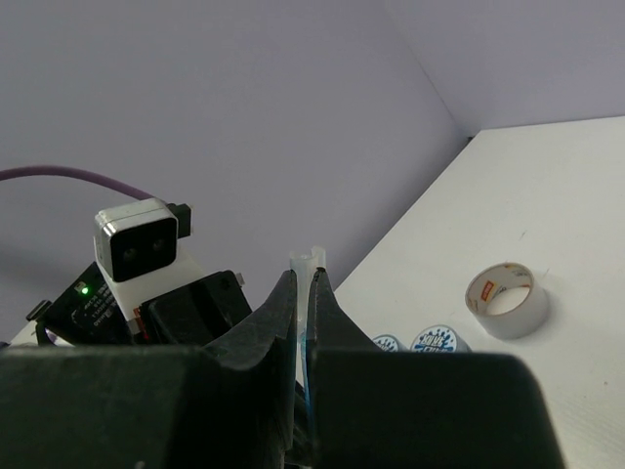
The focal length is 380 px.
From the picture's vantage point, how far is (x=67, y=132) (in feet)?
2.017

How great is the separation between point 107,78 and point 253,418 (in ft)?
2.359

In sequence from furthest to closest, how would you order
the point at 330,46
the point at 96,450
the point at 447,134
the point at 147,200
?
the point at 447,134 > the point at 330,46 > the point at 147,200 > the point at 96,450

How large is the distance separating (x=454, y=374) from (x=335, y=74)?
2.670 ft

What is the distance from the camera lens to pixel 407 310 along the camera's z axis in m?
0.613

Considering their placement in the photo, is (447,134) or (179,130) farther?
(447,134)

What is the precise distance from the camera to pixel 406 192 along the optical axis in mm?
885

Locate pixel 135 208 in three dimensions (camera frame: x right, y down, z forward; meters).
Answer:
(-0.113, -0.014, 0.231)

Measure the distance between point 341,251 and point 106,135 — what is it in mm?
497

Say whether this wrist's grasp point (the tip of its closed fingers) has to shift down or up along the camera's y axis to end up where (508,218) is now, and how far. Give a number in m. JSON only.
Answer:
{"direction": "up", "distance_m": 0.040}

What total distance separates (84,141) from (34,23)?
17.9cm

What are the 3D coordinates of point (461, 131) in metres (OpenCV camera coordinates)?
(0.338, -0.241, 0.917)

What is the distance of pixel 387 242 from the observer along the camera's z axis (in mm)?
795

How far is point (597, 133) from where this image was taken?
60.4cm

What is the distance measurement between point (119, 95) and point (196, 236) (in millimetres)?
273

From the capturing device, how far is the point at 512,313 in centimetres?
43.1

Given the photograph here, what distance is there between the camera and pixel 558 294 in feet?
1.497

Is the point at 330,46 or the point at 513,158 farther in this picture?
the point at 330,46

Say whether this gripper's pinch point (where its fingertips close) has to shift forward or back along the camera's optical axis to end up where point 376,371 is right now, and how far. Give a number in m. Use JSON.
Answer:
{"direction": "back", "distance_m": 0.117}

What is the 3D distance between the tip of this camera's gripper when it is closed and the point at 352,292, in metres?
0.615

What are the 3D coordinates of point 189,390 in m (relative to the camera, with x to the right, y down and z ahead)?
(-0.012, 0.015, 0.035)

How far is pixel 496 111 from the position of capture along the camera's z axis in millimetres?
783

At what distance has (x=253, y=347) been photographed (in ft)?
0.251

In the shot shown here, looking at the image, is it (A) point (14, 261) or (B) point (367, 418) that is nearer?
(B) point (367, 418)

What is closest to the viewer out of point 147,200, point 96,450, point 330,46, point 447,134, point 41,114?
point 96,450

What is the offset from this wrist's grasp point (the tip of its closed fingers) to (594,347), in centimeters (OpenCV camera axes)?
(28.6, 9.9, 23.9)

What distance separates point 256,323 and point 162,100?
67.3 centimetres
